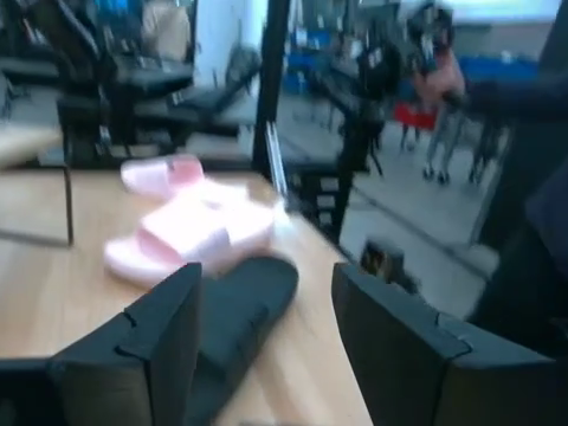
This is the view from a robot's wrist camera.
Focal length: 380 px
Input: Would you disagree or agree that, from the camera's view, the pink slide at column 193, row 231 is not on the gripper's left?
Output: disagree
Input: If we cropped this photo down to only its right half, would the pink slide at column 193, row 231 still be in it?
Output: no
